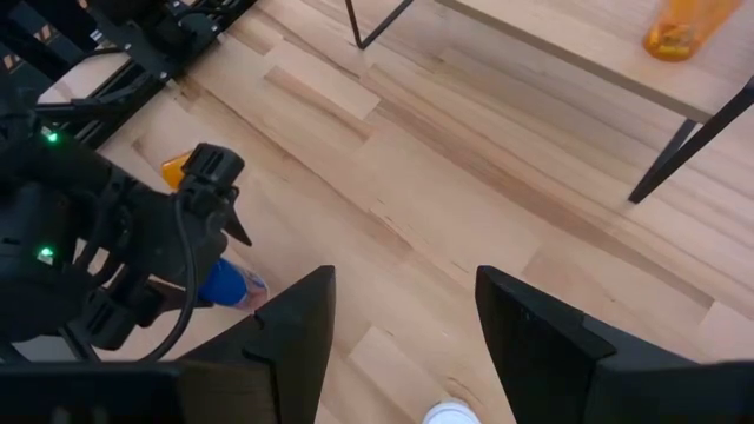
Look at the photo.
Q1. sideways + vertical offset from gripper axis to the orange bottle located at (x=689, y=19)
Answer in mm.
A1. It's 209 millimetres to the right and 90 millimetres up.

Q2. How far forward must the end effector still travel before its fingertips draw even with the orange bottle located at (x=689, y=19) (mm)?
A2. 199 millimetres in the pointing direction.

